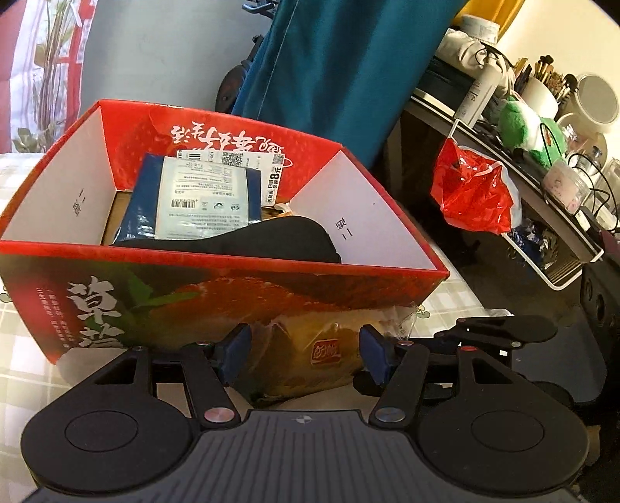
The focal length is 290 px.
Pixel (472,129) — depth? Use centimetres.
46.3 cm.
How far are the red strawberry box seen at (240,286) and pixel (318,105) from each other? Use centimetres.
41.1 cm.
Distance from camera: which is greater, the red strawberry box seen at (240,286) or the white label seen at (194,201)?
The white label.
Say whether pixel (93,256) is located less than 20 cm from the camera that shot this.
Yes.
